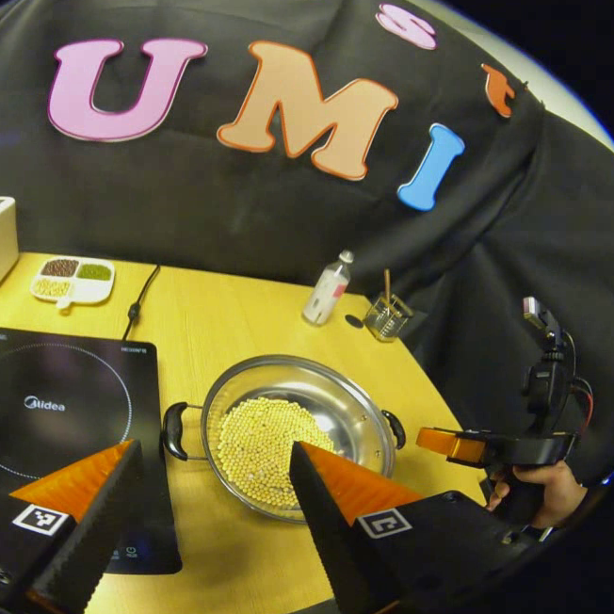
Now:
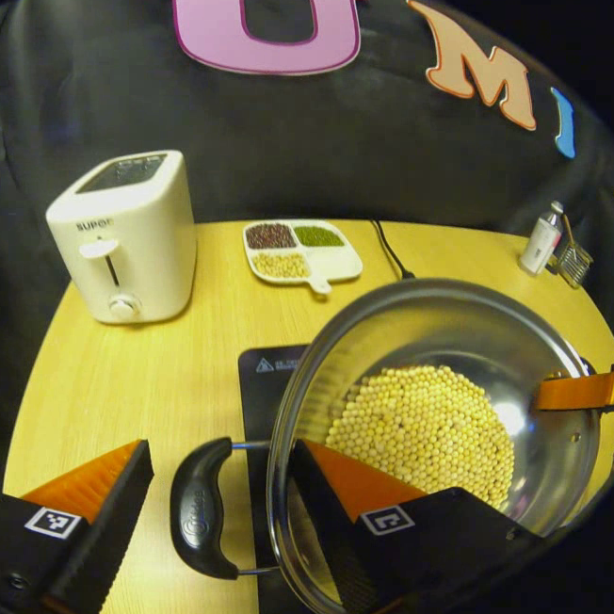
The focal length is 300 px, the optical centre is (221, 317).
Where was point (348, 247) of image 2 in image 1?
[110, 282]
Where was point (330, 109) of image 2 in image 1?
[127, 172]
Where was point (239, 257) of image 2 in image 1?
[30, 278]
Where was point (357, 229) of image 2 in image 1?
[132, 270]
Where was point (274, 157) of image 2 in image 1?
[82, 208]
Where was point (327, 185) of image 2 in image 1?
[120, 232]
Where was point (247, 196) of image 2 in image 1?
[61, 234]
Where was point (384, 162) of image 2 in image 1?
[170, 215]
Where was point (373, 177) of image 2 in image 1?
[159, 228]
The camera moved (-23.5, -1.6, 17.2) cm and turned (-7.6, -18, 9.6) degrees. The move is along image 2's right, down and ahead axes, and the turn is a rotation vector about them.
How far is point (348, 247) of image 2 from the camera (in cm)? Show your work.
In image 1: (110, 282)
Lens distortion: too large to triangulate
Depth ≈ 39.0 cm
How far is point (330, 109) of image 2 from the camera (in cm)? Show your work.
In image 1: (127, 172)
Lens distortion: too large to triangulate
Depth ≈ 30.9 cm
